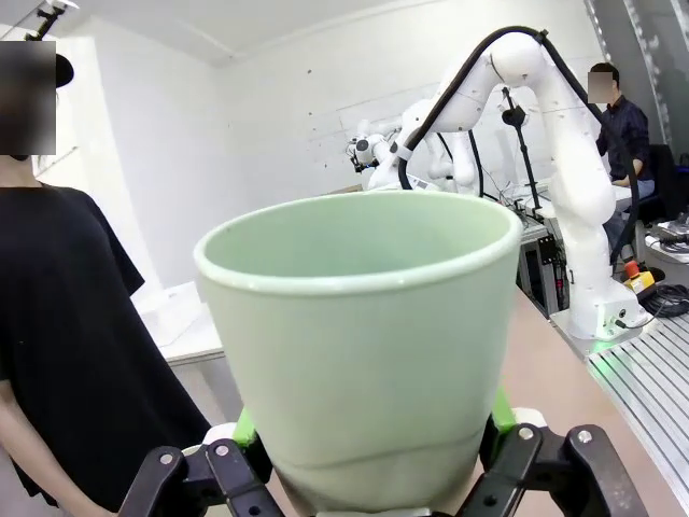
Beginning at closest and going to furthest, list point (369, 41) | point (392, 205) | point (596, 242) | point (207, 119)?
point (392, 205) < point (596, 242) < point (207, 119) < point (369, 41)

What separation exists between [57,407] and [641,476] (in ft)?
2.671

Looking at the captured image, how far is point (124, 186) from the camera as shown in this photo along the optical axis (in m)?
1.723

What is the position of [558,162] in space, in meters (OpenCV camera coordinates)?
(0.446, -0.254, 0.739)

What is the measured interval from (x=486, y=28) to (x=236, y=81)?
246.6 centimetres

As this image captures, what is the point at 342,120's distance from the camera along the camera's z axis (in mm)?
3397

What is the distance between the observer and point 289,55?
3.234 metres

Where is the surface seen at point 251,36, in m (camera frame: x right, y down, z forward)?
(-0.923, -2.210, 2.985)

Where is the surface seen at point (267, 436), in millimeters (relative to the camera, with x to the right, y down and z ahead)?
(-22, 40, 92)

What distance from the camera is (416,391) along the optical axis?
0.075 metres

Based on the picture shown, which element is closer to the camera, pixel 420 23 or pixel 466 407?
pixel 466 407

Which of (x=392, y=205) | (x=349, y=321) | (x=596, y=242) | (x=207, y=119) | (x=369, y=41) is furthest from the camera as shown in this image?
(x=369, y=41)

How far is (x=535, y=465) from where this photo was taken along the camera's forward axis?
8.7cm

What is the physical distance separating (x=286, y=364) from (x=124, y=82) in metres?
2.479

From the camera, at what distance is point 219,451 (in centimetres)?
9.7

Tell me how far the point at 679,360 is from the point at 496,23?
365.2cm

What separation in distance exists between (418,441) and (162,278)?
2.051 metres

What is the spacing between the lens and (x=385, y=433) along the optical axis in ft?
0.262

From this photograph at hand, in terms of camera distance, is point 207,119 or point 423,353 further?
point 207,119

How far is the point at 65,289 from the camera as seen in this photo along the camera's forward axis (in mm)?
510

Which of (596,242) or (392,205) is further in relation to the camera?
(596,242)

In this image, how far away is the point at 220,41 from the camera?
2.822m

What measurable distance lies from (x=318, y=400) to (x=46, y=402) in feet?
2.069
